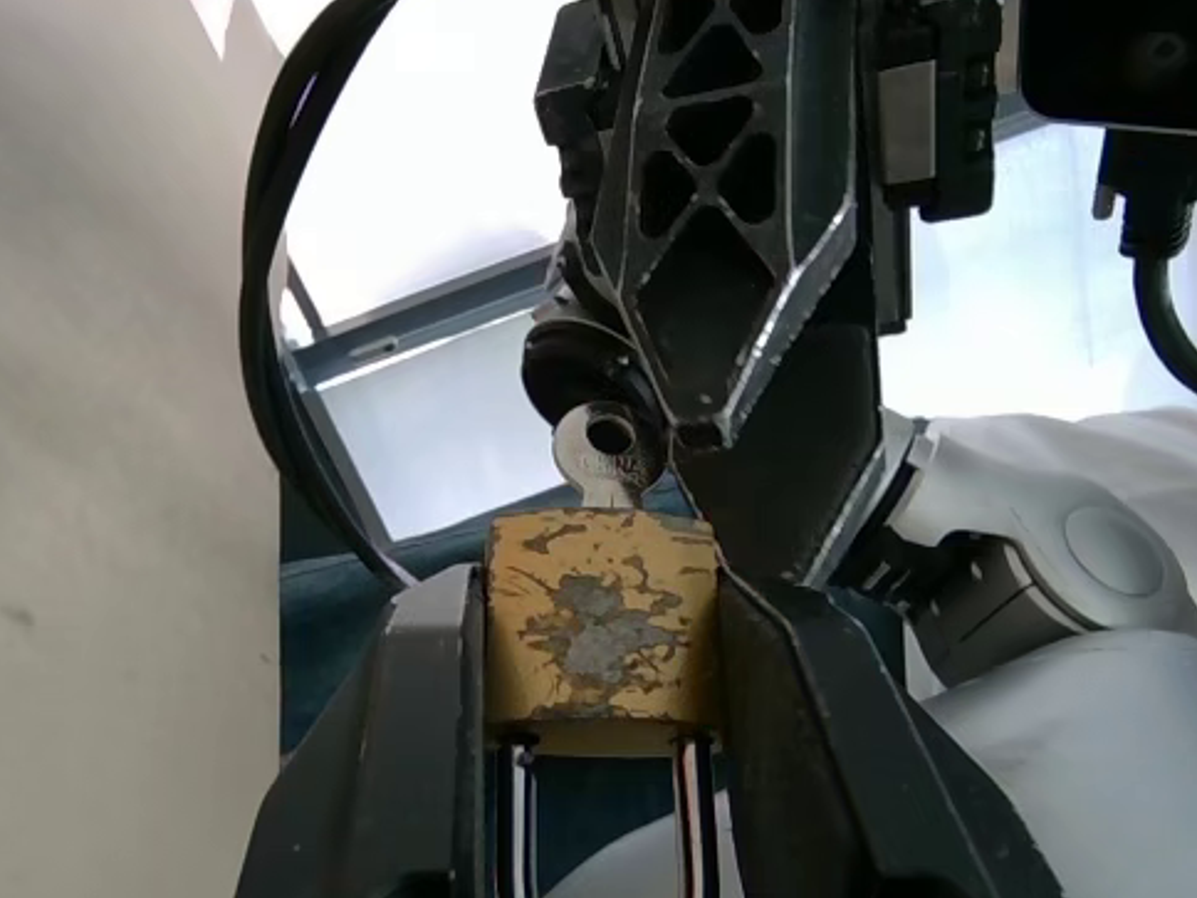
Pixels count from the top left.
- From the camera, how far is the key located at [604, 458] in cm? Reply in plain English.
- Maybe 10.8 centimeters.
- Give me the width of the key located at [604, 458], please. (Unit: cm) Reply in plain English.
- About 1.2 centimeters across.
